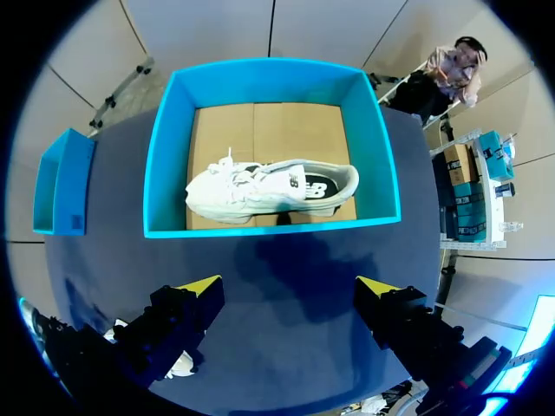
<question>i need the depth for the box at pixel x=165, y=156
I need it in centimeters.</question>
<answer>23.9</answer>
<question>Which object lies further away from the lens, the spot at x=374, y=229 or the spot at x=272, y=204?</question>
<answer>spot at x=374, y=229</answer>
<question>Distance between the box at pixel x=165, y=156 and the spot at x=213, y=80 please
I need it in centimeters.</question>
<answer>17.8</answer>
